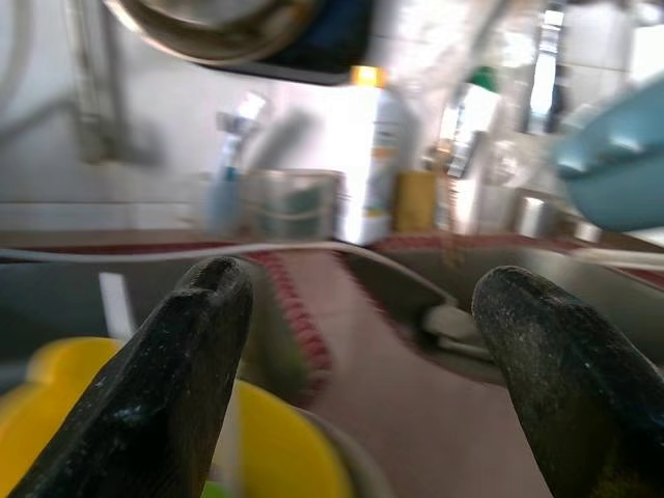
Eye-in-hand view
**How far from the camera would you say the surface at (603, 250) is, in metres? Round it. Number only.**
0.61

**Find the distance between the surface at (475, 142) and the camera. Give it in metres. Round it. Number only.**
0.58

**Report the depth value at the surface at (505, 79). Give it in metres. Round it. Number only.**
0.55

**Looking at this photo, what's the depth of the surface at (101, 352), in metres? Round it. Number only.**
0.18

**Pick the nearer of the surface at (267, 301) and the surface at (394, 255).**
surface at (267, 301)

